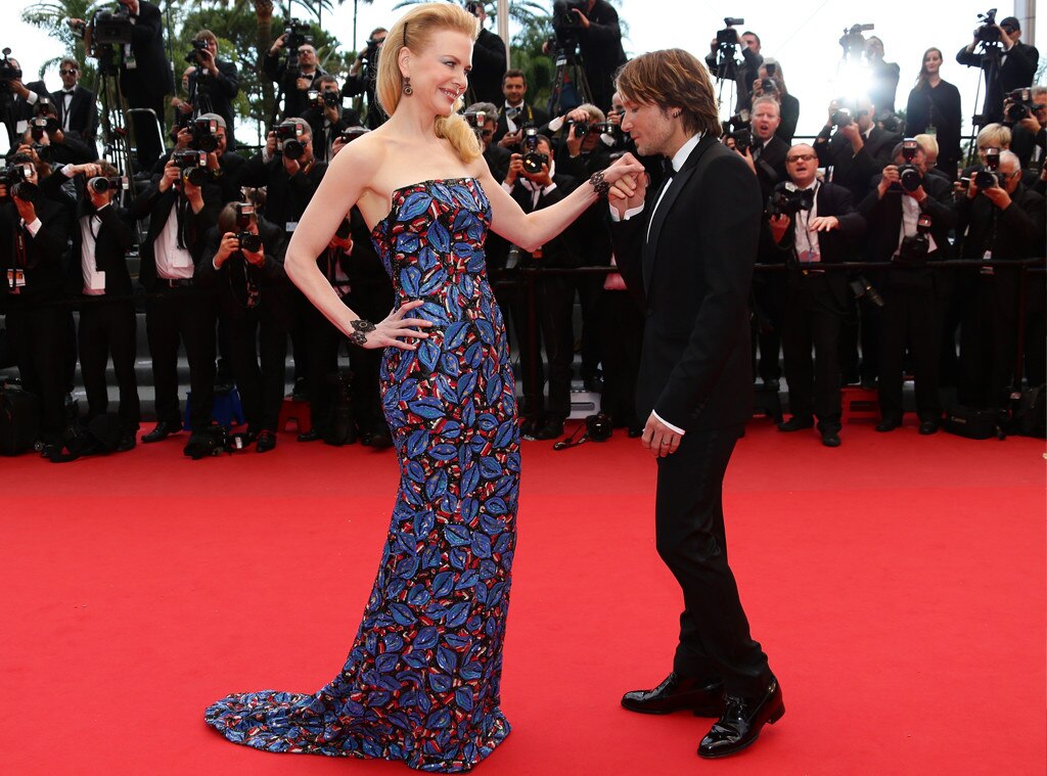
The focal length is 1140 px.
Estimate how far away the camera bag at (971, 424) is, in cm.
671.5
